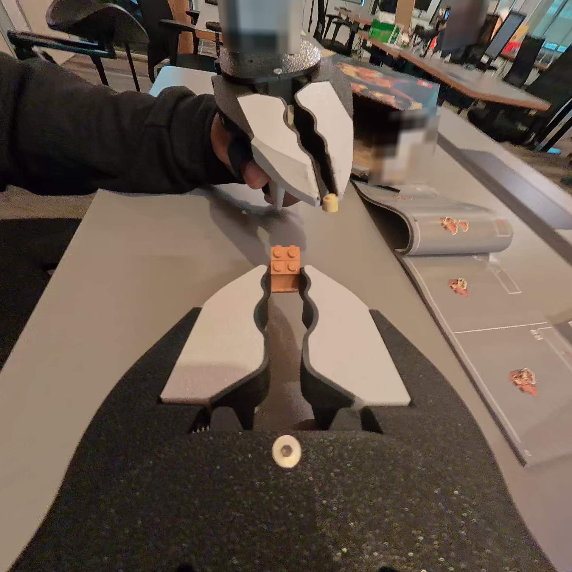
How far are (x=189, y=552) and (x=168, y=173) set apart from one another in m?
0.294

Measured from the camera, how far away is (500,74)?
384.1cm

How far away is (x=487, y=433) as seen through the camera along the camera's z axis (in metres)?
0.169

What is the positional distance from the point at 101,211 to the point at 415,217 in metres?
0.317

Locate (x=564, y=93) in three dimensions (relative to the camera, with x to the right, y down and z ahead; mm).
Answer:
(2319, -1603, 1994)

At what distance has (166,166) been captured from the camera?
25.2 centimetres

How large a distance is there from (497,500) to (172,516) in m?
0.061

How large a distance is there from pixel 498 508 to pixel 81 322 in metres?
0.225

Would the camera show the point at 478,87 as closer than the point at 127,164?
No

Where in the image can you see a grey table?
(124, 278)

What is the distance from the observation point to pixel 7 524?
0.110 meters

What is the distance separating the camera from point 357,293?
0.747ft

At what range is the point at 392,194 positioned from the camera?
331 mm

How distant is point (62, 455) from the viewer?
12.7cm

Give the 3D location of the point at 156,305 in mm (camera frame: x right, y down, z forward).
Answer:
(-101, 15, 188)

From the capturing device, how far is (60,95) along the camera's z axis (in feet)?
0.744

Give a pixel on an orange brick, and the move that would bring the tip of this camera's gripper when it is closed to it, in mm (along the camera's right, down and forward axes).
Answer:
(284,267), offset (0, -1, -14)

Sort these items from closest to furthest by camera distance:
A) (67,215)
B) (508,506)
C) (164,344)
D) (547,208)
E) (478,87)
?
(508,506), (164,344), (547,208), (67,215), (478,87)

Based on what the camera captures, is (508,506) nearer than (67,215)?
Yes
